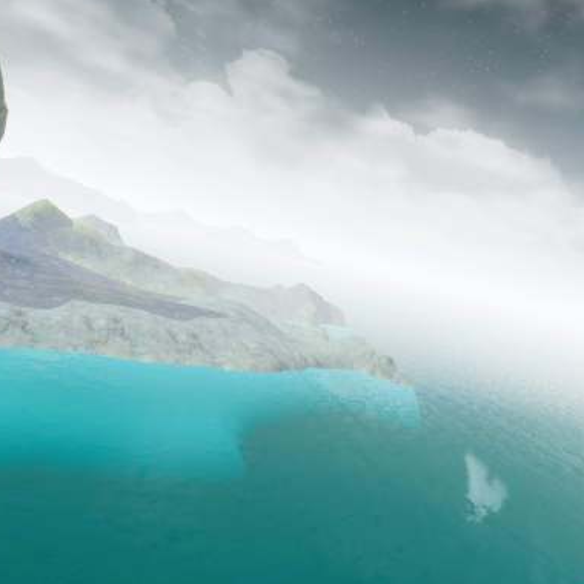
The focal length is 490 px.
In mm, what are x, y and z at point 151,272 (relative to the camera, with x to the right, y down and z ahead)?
(-20428, -3327, 76892)

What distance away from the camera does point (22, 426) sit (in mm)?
35513

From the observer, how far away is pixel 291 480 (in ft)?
168

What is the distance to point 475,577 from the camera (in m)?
42.5

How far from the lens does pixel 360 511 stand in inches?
1942

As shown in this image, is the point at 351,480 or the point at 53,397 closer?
the point at 53,397

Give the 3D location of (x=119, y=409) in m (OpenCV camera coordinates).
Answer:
(-12.48, 8.42, 39.89)

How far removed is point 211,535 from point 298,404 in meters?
20.4

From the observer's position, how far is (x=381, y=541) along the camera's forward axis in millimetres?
44954

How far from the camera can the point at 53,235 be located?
73.1m

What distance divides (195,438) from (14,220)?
48.7m

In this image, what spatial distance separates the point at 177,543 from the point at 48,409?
12.6 metres

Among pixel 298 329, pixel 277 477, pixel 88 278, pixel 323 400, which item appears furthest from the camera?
pixel 298 329

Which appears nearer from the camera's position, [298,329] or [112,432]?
[112,432]

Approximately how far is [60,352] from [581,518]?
60124 mm

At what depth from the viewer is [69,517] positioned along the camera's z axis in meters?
34.9

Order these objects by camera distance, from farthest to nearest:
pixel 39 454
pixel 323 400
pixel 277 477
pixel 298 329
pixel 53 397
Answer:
pixel 298 329 → pixel 323 400 → pixel 277 477 → pixel 53 397 → pixel 39 454

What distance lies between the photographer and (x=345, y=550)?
4256 centimetres

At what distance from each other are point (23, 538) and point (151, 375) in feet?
48.3

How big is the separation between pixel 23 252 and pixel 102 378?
83.4 feet

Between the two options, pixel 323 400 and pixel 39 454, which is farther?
pixel 323 400

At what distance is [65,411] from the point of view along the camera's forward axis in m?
37.8

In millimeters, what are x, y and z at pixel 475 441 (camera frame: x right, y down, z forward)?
(29427, 23409, 78129)
